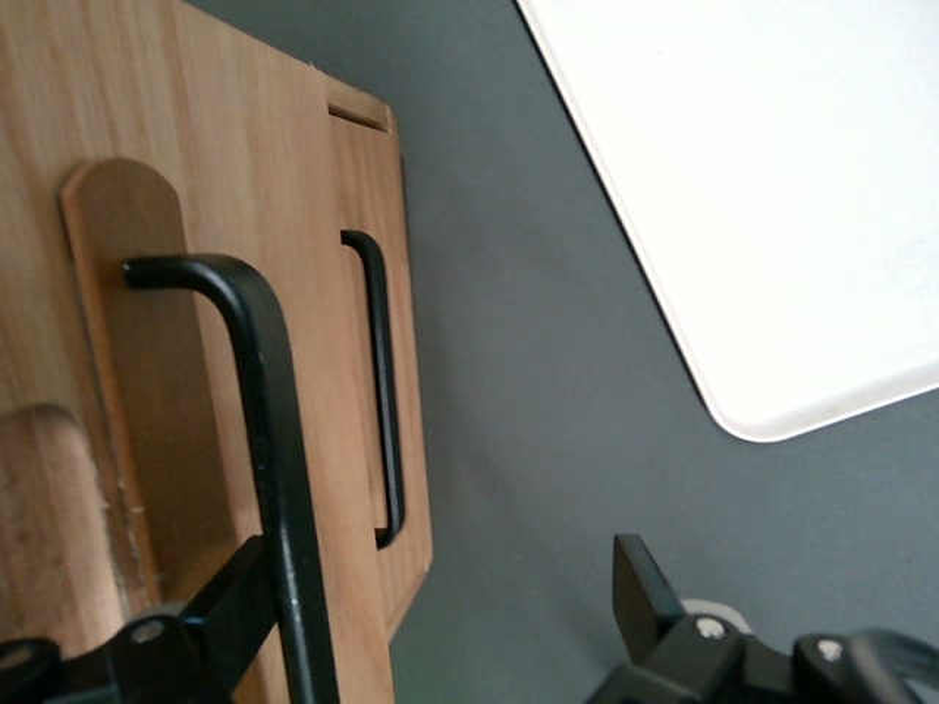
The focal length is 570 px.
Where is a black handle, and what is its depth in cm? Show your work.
Position in the image: (370, 253)
Edges: (361, 231), (396, 537)
Span in pixels = √((396 - 361)² + (537 - 231)²) = 308 px
Physical span ≈ 16.2 cm
Depth = focal length × physical span / span in pixels = 570 × 16.2 / 308 = 30.0 cm
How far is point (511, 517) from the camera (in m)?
0.43
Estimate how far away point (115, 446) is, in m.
0.14
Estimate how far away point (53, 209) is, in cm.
12.4
